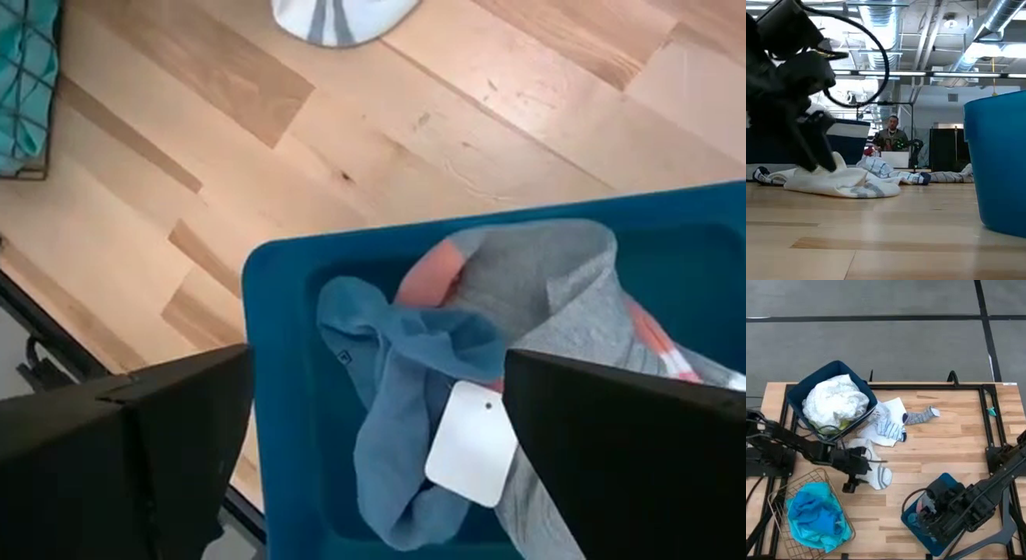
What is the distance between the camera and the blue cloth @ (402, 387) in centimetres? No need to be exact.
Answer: 23
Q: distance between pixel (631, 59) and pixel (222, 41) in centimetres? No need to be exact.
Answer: 24
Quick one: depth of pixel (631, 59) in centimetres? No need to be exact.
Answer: 28
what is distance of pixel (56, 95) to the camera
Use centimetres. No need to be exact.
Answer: 34
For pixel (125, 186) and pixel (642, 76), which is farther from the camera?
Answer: pixel (125, 186)
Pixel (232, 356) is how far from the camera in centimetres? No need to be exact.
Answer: 9
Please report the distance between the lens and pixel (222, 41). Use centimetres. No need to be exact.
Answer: 32
